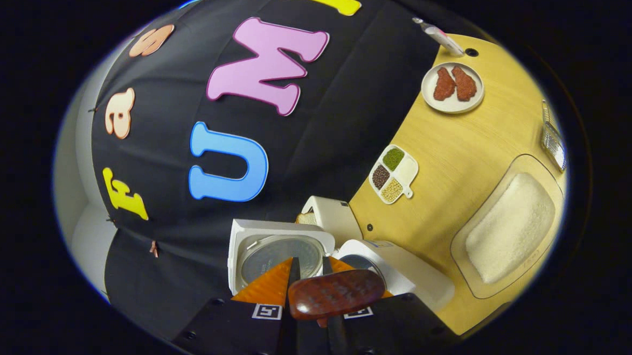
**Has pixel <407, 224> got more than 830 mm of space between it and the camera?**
No.

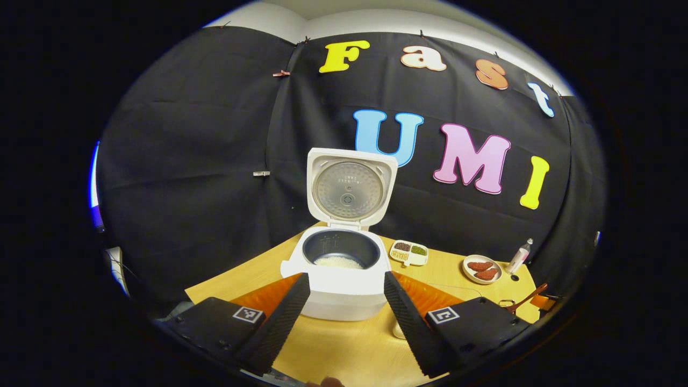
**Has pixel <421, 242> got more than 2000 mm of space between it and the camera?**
No.

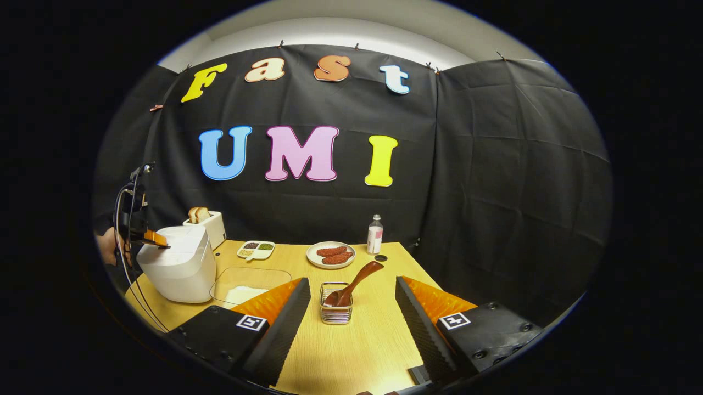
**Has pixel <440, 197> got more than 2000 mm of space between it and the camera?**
No.

